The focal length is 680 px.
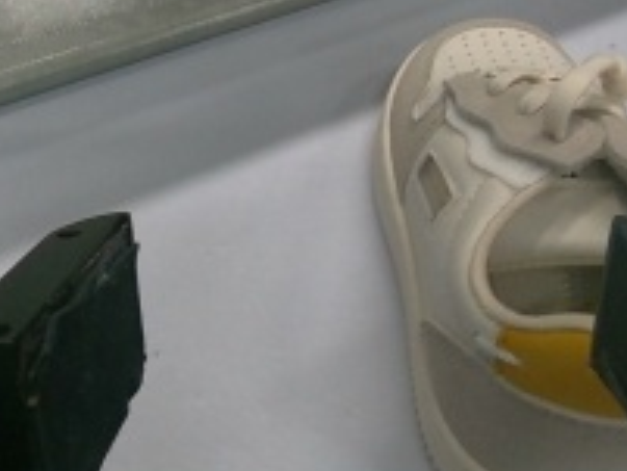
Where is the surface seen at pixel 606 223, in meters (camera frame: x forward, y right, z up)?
(0.163, 0.071, 0.003)

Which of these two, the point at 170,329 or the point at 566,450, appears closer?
the point at 566,450

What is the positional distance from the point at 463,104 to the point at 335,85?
0.275 feet

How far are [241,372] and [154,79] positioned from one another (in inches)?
4.64

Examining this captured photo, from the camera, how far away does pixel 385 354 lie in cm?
19.5

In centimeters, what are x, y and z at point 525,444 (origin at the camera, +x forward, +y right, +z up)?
(14.4, 4.6, -4.6)

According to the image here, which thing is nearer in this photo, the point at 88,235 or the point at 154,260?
the point at 88,235

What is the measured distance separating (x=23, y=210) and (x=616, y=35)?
0.810 ft

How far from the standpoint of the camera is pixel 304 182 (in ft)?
0.749

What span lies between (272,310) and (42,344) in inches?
5.01

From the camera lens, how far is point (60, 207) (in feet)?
0.696

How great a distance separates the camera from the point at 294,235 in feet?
0.708

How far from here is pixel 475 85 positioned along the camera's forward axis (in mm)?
188

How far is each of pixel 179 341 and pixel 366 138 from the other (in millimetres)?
100

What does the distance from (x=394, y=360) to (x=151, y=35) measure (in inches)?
5.92

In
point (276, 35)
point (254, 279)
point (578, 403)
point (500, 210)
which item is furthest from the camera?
point (276, 35)

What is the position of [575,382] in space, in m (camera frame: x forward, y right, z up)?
(0.128, 0.050, -0.028)

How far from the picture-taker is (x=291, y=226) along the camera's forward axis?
217 millimetres

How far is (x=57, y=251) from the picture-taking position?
90 millimetres

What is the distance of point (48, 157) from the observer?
223 mm

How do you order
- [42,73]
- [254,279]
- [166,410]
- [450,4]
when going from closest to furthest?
[166,410]
[254,279]
[42,73]
[450,4]

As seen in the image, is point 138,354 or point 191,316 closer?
point 138,354

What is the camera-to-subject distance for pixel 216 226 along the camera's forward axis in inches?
8.46
